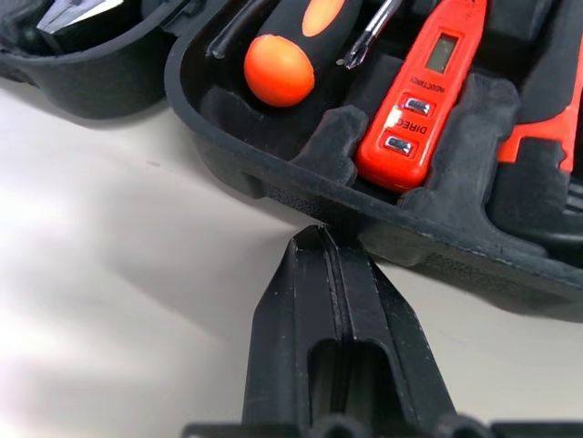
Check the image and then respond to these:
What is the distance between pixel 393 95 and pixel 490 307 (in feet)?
0.21

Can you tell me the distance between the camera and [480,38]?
0.377 feet

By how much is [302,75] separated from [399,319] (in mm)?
75

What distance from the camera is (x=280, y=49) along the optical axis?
102 millimetres

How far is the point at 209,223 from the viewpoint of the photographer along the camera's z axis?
106 millimetres

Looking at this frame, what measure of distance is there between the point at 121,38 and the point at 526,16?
123 millimetres

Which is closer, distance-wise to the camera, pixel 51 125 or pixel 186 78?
pixel 186 78

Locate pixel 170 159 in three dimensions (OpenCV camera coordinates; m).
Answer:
(-0.039, -0.019, 0.114)

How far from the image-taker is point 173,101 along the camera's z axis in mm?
87

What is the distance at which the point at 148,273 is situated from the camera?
100 millimetres

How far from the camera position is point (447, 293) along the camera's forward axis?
10.1cm

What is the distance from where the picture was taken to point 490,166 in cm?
9.5

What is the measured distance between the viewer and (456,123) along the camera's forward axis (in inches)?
3.95

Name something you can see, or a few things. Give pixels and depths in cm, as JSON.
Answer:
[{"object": "tester pen", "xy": [424, 101], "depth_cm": 10.3}]

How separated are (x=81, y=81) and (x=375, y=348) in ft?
0.34

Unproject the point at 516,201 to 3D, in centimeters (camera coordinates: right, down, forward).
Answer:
(5.7, -0.5, 9.1)

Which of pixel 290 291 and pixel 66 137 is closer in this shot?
pixel 290 291

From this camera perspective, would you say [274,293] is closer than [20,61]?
Yes
